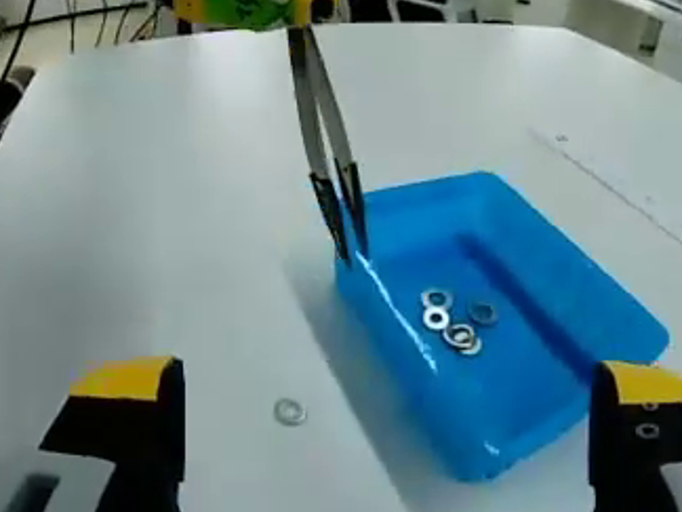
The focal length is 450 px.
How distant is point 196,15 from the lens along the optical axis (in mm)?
113

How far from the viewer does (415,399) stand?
20.8cm

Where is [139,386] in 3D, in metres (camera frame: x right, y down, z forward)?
(-0.047, 0.032, 0.094)

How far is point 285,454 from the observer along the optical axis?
0.192 meters

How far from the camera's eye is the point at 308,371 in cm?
22.8

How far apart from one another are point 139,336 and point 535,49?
0.818 metres

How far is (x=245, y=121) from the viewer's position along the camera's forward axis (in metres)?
0.424

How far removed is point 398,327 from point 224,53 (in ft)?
1.753

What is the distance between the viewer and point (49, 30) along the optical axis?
300.9cm

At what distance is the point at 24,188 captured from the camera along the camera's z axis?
0.315 metres

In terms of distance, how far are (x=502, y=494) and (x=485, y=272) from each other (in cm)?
14.9

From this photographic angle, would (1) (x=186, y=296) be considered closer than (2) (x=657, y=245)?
Yes

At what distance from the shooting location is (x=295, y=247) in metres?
0.296

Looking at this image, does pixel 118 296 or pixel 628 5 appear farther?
pixel 628 5

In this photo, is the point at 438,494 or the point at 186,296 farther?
the point at 186,296

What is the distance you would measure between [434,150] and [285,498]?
330 millimetres

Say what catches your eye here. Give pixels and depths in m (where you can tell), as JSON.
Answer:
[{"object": "tweezers", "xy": [329, 148]}, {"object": "container", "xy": [556, 346], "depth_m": 0.236}, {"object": "washer", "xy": [285, 411], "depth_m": 0.209}]

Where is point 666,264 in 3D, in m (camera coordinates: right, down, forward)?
(0.259, 0.020, 0.290)
